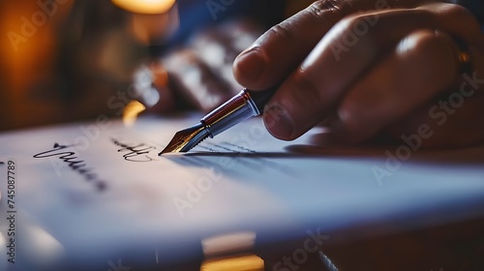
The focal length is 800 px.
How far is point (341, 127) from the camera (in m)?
0.29
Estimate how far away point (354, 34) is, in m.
0.28
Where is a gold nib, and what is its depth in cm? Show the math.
Position in the image: (186, 139)
Opposite edges: (158, 154), (205, 129)
Apparent span = √((205 − 158)² + (154 − 129)²) = 53 px
Physical span ≈ 2.0 cm
Distance = focal length × physical span / apparent span = 800 × 2.0 / 53 = 30.2 cm
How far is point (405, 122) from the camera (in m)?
0.29
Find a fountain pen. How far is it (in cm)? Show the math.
Position in the image: (221, 119)
Opposite edges: (159, 154), (278, 86)
Apparent span = √((278 − 159)² + (154 − 86)²) = 137 px
Physical span ≈ 5.1 cm
Distance = focal length × physical span / apparent span = 800 × 5.1 / 137 = 29.8 cm
